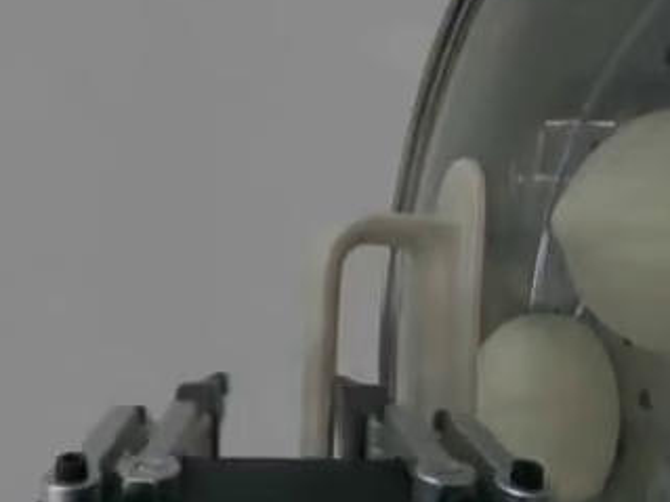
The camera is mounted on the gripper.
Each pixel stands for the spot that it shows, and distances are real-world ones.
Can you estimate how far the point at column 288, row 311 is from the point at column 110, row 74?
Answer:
23.9 centimeters.
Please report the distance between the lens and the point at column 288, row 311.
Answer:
55.0 centimeters.
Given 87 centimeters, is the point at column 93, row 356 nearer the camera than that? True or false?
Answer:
True.
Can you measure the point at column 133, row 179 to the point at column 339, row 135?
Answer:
17.0 centimeters.
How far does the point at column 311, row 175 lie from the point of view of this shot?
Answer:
56.2 centimeters.
